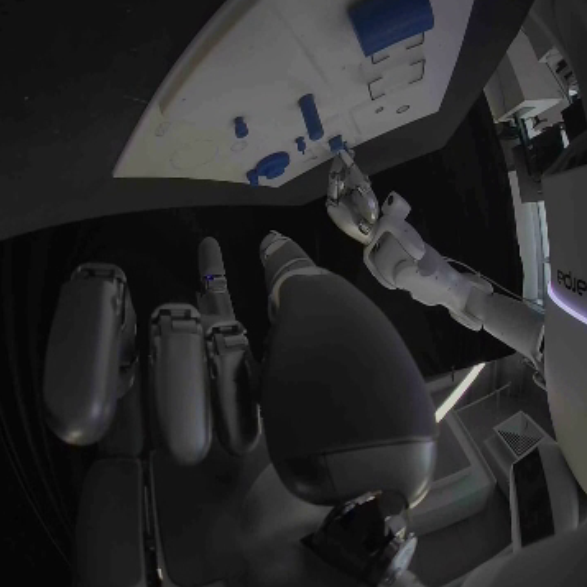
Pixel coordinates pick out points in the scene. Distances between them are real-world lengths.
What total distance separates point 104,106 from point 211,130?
12.0 cm

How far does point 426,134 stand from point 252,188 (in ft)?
1.476

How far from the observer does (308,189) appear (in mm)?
666

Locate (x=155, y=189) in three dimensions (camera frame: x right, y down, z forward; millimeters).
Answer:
(-210, -131, 282)

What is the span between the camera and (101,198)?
214mm

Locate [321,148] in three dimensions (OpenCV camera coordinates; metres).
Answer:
(0.058, -0.218, 0.385)

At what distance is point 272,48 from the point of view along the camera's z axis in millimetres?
123

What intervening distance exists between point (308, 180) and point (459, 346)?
50.37 inches

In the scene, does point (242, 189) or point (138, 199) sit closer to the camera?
point (138, 199)

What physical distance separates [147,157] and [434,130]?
1.978 feet

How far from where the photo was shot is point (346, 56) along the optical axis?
16.7 centimetres

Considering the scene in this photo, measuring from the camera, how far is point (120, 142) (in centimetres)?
15.7

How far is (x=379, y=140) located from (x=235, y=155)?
1.072 feet

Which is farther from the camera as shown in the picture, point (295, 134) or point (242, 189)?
point (242, 189)

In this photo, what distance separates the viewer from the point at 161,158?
0.212m

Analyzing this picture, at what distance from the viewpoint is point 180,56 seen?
0.115 m

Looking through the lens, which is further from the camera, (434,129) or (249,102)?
(434,129)

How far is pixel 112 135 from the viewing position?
142 millimetres

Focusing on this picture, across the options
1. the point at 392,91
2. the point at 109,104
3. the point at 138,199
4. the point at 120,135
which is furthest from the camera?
the point at 138,199

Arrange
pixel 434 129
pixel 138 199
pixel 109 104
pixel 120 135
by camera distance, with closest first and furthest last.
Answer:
pixel 109 104
pixel 120 135
pixel 138 199
pixel 434 129

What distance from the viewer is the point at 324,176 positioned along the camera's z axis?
1.878ft

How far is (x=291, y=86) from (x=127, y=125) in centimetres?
16.0

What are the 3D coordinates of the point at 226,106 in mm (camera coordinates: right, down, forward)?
(-57, -137, 166)
